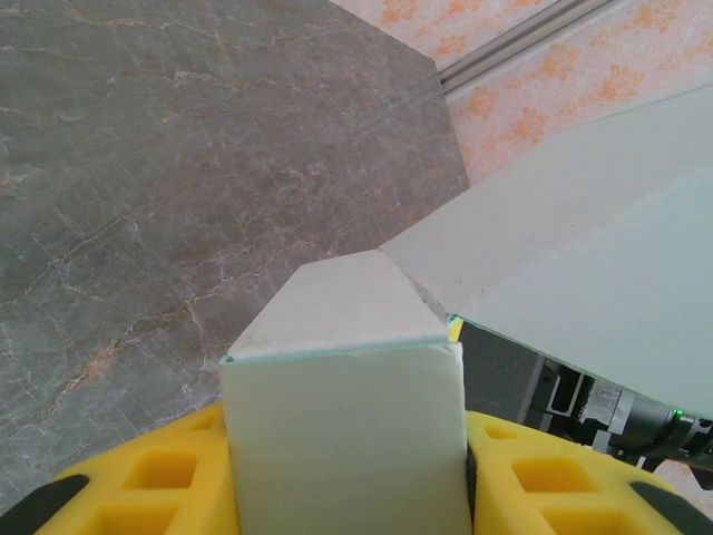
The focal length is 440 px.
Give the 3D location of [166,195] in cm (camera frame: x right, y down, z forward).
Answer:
(-12.1, -4.8, 28.7)

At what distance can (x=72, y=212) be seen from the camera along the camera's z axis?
0.24m

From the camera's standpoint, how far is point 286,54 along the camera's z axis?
419mm

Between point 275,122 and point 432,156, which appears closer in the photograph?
point 275,122

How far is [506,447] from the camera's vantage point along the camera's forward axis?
7.2cm

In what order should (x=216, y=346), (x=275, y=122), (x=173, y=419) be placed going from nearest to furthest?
(x=173, y=419)
(x=216, y=346)
(x=275, y=122)

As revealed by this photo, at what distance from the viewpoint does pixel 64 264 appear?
0.23 meters

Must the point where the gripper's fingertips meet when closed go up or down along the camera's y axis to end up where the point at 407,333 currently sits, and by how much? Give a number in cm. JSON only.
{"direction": "up", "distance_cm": 2.4}

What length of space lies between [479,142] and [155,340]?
0.62 meters

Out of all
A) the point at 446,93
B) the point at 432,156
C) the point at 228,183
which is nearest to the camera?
the point at 228,183

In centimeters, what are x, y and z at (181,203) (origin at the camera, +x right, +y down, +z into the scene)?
(-11.5, -4.4, 29.5)

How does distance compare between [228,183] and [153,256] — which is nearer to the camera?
[153,256]

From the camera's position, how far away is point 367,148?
48.4cm

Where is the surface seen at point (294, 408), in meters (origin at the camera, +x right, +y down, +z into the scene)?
(-0.009, 0.023, 0.071)

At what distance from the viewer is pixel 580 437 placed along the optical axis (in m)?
0.17

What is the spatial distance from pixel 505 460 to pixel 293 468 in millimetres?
34

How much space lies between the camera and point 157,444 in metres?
0.07

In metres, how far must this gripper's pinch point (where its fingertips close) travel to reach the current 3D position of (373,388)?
0.03

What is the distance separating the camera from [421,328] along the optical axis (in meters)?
0.07

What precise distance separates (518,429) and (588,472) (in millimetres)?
14

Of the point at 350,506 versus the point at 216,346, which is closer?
the point at 350,506

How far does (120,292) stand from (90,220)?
0.04 m

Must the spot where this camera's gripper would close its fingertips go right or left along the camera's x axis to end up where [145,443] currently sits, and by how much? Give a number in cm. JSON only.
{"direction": "left", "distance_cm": 3.6}

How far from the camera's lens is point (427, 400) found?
0.233 feet

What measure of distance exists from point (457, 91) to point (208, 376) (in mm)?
651

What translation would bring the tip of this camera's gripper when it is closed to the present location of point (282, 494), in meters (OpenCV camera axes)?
(-0.013, 0.003, -0.020)

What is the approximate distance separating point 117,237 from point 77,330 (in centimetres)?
5.8
